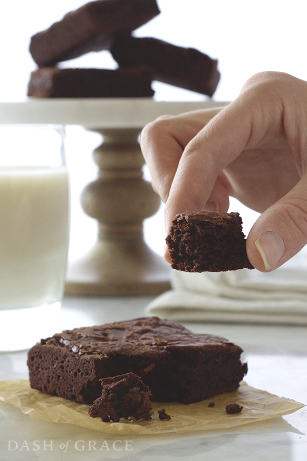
Can u tell how long the brownie crumb at <122, 399> is
In metres, please.
=> roughly 0.021 meters
What's the span of the chocolate brownie at <140, 356> along its longest direction in metres?
=> roughly 0.079 meters
